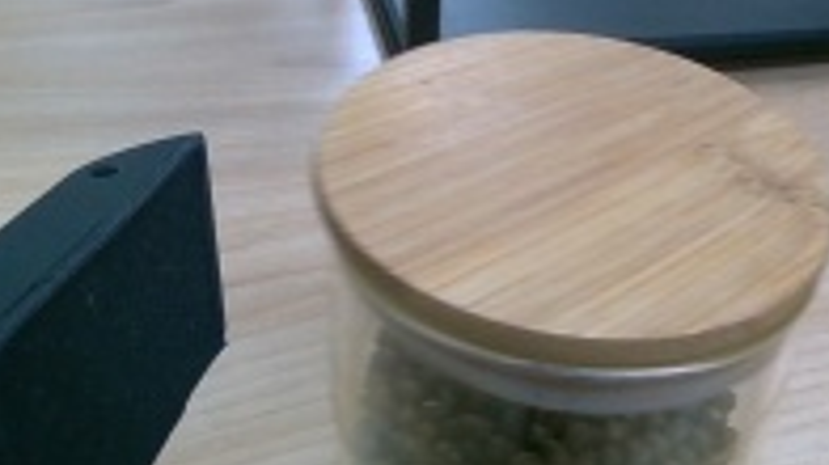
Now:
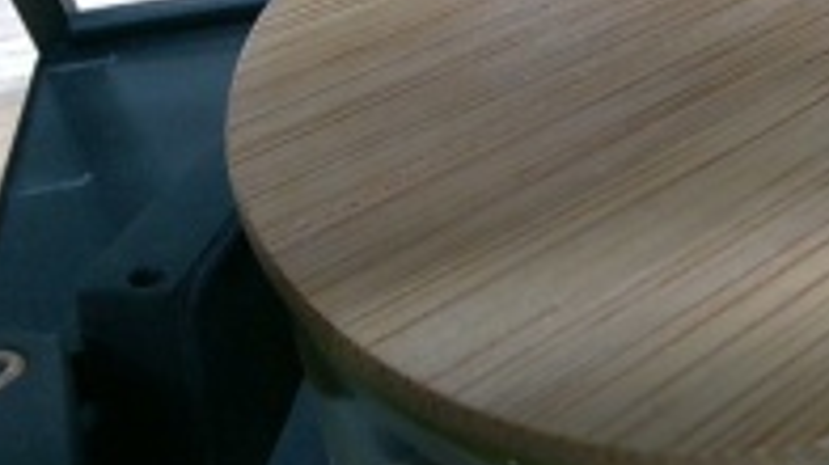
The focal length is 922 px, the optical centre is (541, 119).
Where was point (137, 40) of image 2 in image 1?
out of view
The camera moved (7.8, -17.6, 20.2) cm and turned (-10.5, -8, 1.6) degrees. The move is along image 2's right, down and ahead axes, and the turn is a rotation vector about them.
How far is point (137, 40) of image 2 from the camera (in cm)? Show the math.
In image 1: out of view, so can't triangulate
Depth ~ 21.5 cm
